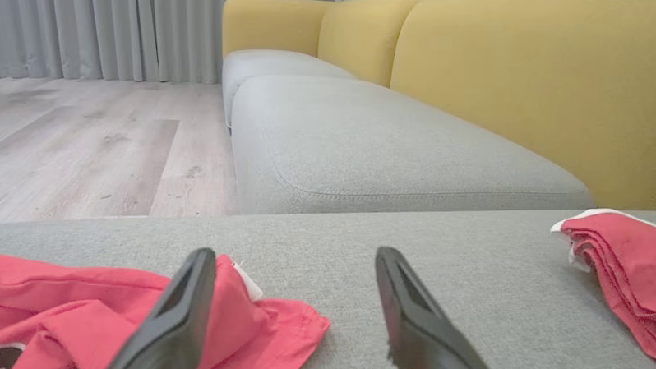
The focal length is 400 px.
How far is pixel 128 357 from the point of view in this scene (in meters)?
0.062

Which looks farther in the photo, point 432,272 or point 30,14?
point 30,14

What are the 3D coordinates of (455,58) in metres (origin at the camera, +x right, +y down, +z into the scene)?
(0.362, -0.358, 1.230)

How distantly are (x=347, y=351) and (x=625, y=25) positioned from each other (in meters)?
0.807

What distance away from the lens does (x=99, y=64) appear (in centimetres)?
322.9

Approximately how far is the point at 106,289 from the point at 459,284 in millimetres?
227

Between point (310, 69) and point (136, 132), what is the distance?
0.897 meters

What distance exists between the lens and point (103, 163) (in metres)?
1.507

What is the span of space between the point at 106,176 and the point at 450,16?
1.249m

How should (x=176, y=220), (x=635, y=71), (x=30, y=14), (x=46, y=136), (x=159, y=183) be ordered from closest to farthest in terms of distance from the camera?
(x=176, y=220)
(x=635, y=71)
(x=159, y=183)
(x=46, y=136)
(x=30, y=14)

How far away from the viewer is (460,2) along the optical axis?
126.5 cm

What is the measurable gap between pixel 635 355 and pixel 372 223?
0.707ft

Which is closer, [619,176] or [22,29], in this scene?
[619,176]

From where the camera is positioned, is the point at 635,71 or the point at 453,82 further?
the point at 453,82

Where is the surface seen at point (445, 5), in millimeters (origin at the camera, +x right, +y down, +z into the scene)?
(362, -551, 1336)

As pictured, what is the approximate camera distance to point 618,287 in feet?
0.845

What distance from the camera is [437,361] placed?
72 millimetres

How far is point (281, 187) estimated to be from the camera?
602mm

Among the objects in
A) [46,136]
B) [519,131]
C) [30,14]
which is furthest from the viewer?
[30,14]

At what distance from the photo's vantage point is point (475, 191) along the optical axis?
0.631 meters

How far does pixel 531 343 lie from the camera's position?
0.772 ft

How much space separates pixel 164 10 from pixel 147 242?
3445 mm

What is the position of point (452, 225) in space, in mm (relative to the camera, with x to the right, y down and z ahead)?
(120, 41, 396)
